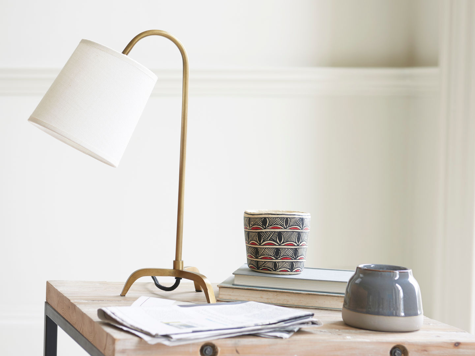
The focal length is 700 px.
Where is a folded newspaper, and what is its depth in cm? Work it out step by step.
Pixel: (203, 319)
Endpoints: (99, 317), (321, 323)
Size in the image = sqrt((321 - 99)^2 + (323 - 317)^2) = 222 px
Real size: about 33.3 cm
Depth = focal length * real size / size in the image = 700 * 33.3 / 222 = 105.0 cm
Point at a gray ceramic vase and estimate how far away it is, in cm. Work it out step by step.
Pixel: (383, 299)
Endpoints: (345, 292), (421, 306)
Size in the image = sqrt((421 - 345)^2 + (306 - 292)^2) = 77 px
Real size: about 11.7 cm
Depth = focal length * real size / size in the image = 700 * 11.7 / 77 = 106.4 cm
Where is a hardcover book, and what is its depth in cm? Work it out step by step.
Pixel: (279, 296)
Endpoints: (219, 291), (342, 302)
Size in the image = sqrt((342 - 219)^2 + (302 - 291)^2) = 123 px
Real size: about 21.5 cm
Depth = focal length * real size / size in the image = 700 * 21.5 / 123 = 122.4 cm
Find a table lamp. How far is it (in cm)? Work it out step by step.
Pixel: (111, 123)
Endpoints: (79, 43), (208, 302)
Size in the image = sqrt((208 - 79)^2 + (302 - 43)^2) = 289 px
Real size: about 47.0 cm
Depth = focal length * real size / size in the image = 700 * 47.0 / 289 = 113.8 cm
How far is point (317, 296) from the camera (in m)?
1.216
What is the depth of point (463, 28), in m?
1.803
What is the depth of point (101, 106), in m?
1.125
